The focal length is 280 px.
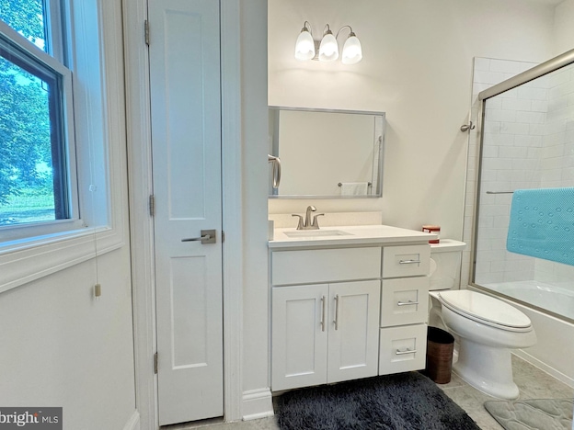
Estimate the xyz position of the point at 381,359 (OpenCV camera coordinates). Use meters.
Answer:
(0.52, 0.80, 1.55)

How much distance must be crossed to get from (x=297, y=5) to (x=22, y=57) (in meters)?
1.64

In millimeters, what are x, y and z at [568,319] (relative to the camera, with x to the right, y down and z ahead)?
(1712, 634, 1712)

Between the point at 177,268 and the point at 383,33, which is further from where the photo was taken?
the point at 383,33

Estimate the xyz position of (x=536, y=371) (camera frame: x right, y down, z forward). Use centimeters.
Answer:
(158, 99, 179)

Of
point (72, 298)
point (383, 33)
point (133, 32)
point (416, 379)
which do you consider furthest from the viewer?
point (383, 33)

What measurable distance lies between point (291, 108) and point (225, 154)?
805 mm

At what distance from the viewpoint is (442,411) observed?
4.67ft

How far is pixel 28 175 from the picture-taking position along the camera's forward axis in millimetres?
794

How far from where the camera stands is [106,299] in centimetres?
102

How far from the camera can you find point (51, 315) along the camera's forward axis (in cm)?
74

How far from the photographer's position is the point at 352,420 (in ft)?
4.49

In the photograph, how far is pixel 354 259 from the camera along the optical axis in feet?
4.84

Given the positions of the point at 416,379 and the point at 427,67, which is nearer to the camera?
the point at 416,379

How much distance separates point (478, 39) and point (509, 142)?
840 mm

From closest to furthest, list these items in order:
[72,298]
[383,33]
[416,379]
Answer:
[72,298] → [416,379] → [383,33]

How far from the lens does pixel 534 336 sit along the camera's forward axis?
151 centimetres

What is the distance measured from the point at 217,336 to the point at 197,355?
0.12 meters

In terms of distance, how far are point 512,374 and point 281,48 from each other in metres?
2.54

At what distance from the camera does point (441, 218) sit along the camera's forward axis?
7.38 feet

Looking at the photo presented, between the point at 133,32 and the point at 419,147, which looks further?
the point at 419,147

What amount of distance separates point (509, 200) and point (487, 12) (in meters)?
1.46

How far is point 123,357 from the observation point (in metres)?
1.15
